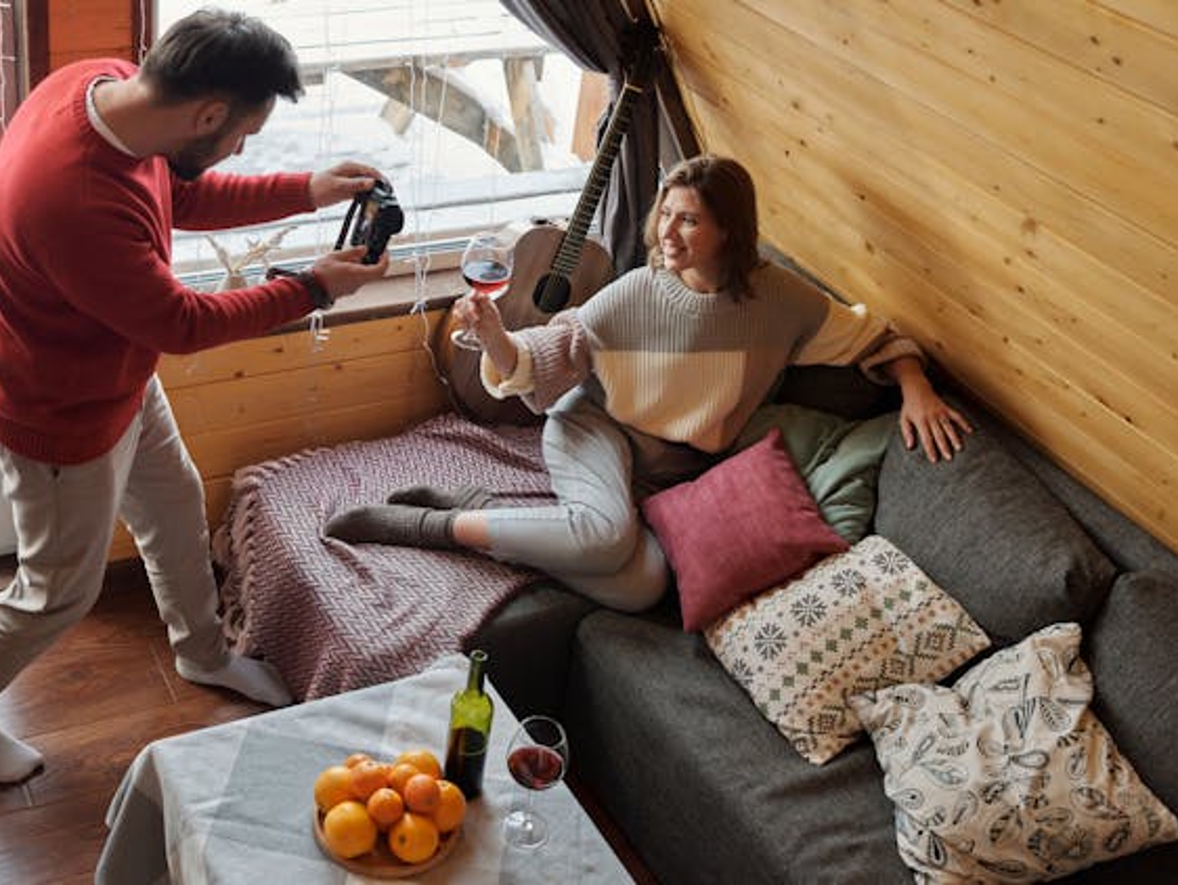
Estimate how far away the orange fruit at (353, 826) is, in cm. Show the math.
Edge pixels: (349, 800), (349, 859)
Real size ≈ 8.0 cm
Size in the image = 859 − 800 = 59 px
Focal length ≈ 1520 px
Distance = focal length × real size ÷ size in the image = 1520 × 8.0 ÷ 59 = 206.1 cm
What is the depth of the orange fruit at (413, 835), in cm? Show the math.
Edge pixels: (387, 838), (440, 838)
Real size ≈ 7.3 cm
Size in the image = 440 − 387 = 53 px
Distance = focal length × real size ÷ size in the image = 1520 × 7.3 ÷ 53 = 209.4 cm
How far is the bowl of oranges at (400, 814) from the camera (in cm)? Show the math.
Edge pixels: (314, 814), (466, 814)
Real size ≈ 21.0 cm
Size in the image = 466 − 314 = 152 px
Distance = focal length × real size ÷ size in the image = 1520 × 21.0 ÷ 152 = 210.0 cm
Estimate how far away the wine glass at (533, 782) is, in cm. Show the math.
Edge pixels: (548, 716), (512, 846)
Real size ≈ 18.8 cm
Size in the image = √((548 − 512)² + (846 − 716)²) = 135 px
Distance = focal length × real size ÷ size in the image = 1520 × 18.8 ÷ 135 = 211.7 cm
